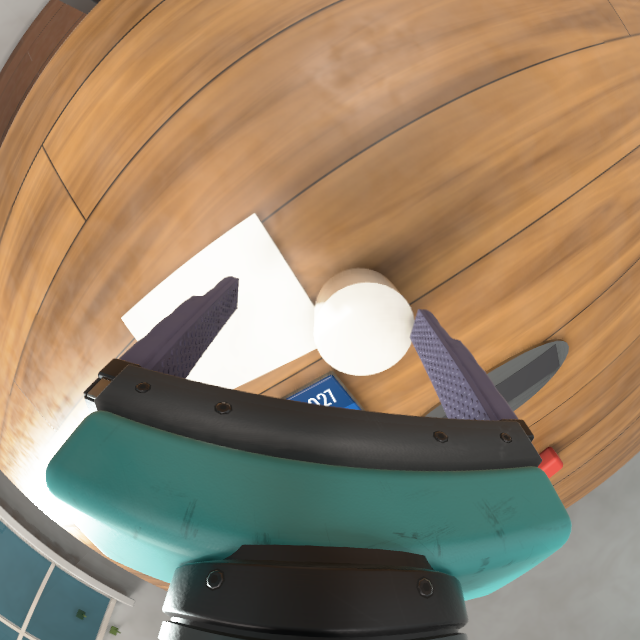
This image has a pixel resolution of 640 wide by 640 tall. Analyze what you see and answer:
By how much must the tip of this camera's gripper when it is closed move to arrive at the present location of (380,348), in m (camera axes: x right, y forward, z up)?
(0.043, 0.024, -0.031)

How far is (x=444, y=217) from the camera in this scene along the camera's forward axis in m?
0.237

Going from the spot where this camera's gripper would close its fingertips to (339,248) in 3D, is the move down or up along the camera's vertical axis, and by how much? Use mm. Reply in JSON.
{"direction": "up", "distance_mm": 54}

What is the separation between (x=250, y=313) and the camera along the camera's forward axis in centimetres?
27.8

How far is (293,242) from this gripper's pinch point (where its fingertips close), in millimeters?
79

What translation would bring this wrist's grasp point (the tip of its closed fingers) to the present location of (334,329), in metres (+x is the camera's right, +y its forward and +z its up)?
(0.006, 0.017, -0.016)

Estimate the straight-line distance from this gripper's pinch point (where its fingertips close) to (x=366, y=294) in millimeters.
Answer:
31

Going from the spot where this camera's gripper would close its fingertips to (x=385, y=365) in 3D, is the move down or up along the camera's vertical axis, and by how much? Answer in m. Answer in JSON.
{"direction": "down", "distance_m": 0.046}

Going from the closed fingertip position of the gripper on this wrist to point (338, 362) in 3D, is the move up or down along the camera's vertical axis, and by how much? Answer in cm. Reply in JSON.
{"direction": "down", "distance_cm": 4.3}

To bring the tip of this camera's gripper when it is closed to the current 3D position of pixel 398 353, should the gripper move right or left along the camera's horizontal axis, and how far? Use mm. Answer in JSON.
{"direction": "right", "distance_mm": 59}

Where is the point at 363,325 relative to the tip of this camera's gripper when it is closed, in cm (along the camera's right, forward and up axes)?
(2.8, 1.6, -1.2)

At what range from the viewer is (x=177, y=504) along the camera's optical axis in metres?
0.042

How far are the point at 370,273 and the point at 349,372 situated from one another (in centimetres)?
8.4

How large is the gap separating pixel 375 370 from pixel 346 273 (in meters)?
0.085

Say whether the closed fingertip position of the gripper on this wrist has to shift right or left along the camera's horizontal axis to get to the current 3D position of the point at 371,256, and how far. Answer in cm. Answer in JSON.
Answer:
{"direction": "right", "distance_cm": 4.0}

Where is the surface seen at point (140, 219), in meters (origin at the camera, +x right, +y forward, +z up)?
(-0.178, 0.244, 0.099)

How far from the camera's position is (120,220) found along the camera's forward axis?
0.799 feet

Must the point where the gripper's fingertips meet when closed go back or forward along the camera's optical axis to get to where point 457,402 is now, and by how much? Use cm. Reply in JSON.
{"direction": "back", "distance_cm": 8.2}

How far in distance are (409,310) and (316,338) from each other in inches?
2.96

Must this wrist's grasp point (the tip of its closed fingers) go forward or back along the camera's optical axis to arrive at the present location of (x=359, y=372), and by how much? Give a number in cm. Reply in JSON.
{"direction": "forward", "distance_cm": 3.3}
